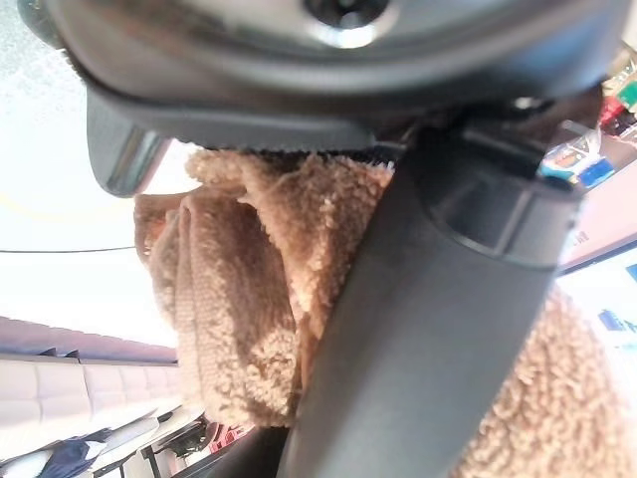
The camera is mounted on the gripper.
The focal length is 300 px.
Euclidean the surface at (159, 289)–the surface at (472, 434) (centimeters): 8.5
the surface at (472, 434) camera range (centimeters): 6.1
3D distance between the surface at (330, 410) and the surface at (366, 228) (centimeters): 4.0
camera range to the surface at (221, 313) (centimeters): 7.6
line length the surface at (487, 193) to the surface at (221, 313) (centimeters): 6.5
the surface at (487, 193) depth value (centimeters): 5.2
